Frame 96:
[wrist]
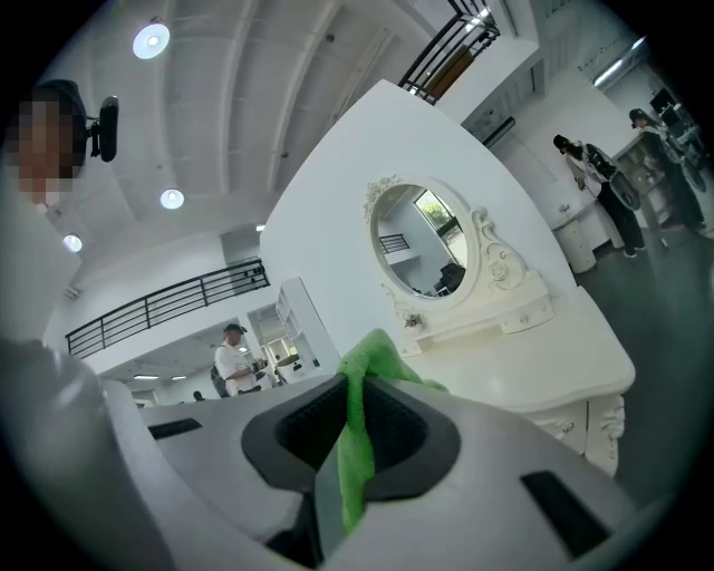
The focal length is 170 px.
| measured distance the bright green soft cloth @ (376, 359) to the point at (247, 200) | 657 cm |
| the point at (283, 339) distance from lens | 385 cm |
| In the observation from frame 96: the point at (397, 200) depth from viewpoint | 76 cm |
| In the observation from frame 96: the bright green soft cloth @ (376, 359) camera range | 11 cm |
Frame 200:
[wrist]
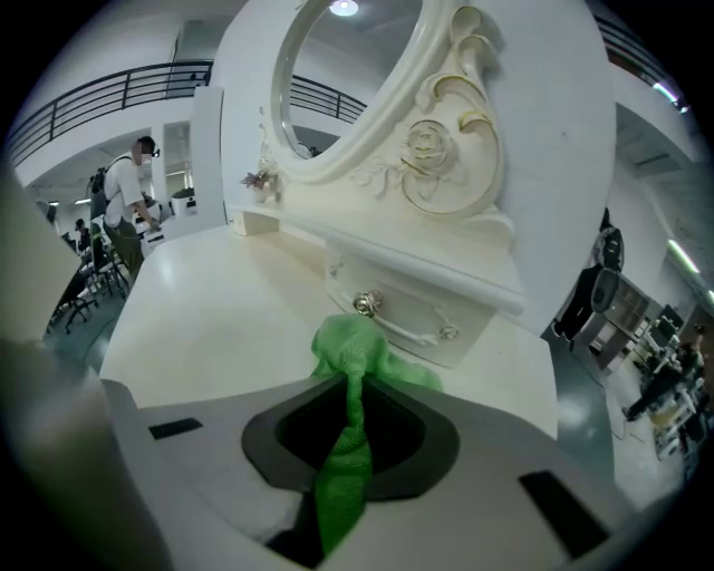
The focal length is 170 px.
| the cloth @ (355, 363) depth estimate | 11 cm |
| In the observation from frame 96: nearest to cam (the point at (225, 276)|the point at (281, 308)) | The point at (281, 308) |
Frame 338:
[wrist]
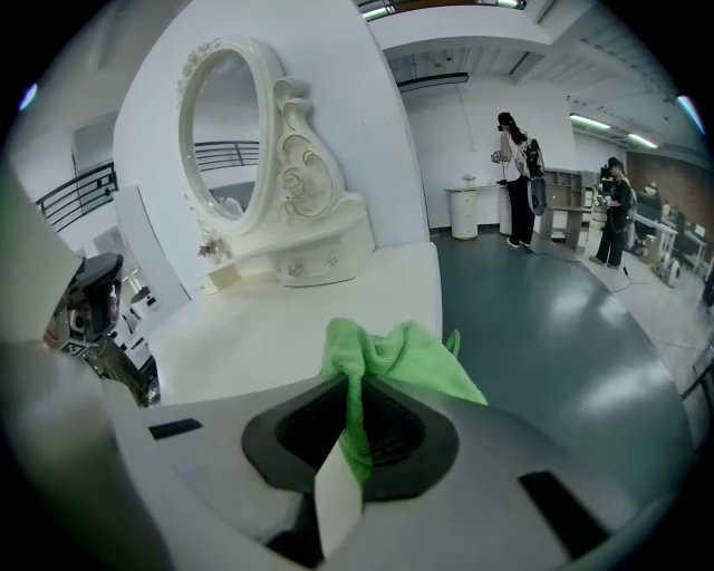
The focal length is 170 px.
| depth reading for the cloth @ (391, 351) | 12 cm |
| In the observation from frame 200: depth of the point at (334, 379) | 10 cm |
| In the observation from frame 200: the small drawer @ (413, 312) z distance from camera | 12 cm |
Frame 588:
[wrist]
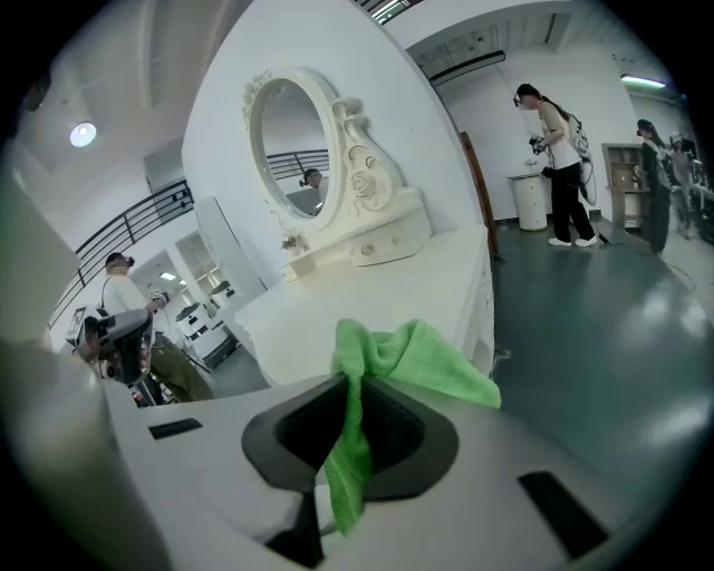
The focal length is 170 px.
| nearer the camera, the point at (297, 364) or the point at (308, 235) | The point at (297, 364) |
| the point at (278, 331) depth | 30 cm |
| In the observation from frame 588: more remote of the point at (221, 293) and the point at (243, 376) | The point at (221, 293) |
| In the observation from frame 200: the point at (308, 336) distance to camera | 16 cm |
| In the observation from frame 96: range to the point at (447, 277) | 70 cm |
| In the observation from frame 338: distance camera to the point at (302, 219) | 36 cm |
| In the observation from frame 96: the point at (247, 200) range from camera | 462 cm |
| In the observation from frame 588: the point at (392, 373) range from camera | 11 cm |
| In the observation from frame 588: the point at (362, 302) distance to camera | 25 cm |
